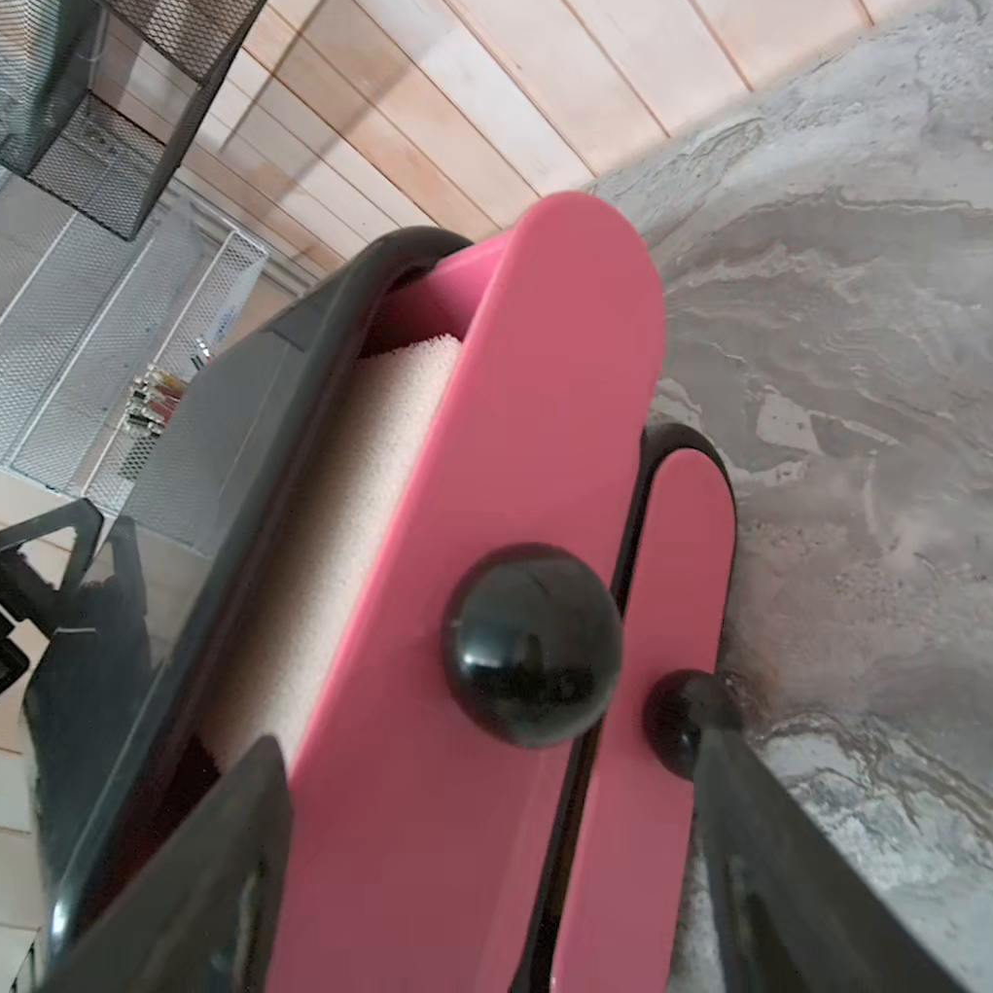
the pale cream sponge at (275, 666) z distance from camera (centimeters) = 14.1
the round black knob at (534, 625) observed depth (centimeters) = 10.4
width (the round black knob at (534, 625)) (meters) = 0.030
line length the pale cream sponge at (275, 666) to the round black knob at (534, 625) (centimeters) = 6.8
